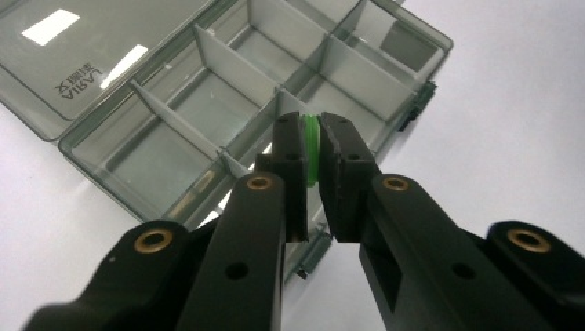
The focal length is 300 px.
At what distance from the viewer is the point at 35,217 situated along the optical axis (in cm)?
17.0

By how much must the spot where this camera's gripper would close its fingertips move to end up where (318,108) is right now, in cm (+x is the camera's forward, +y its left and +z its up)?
(10.2, -1.3, 3.6)

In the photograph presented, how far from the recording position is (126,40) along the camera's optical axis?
0.646 feet

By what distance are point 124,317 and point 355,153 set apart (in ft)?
0.21

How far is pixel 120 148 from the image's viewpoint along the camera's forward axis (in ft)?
0.61

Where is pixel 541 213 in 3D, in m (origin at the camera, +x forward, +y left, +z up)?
(0.209, -0.175, -0.033)

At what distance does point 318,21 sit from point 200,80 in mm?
101

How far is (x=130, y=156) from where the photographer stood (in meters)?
0.18

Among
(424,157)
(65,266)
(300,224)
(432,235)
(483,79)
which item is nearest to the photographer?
(432,235)

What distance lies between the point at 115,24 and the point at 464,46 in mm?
263

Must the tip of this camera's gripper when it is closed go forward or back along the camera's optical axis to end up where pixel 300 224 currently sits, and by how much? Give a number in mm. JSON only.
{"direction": "back", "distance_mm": 20}

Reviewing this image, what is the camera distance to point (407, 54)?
21.2 centimetres

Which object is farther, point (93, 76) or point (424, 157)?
point (424, 157)

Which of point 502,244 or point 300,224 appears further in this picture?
point 300,224

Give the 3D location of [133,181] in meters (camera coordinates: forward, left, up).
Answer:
(0.181, 0.097, -0.009)

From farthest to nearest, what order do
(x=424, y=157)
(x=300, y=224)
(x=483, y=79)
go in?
(x=483, y=79)
(x=424, y=157)
(x=300, y=224)

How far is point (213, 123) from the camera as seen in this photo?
0.648ft

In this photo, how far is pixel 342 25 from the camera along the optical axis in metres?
0.19

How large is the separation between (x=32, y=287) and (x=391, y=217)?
195 millimetres

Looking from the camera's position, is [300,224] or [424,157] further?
[424,157]

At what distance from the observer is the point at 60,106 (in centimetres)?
17.3

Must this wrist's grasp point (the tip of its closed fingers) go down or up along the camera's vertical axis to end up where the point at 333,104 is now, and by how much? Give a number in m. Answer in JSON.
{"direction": "up", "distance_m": 0.039}

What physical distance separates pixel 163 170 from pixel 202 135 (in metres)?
0.05

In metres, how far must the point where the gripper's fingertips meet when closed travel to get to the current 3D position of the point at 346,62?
0.10

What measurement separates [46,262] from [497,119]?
0.31 metres

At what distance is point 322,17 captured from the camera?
23.2 centimetres

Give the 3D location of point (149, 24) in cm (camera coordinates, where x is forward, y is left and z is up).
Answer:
(20.5, 9.8, 9.8)
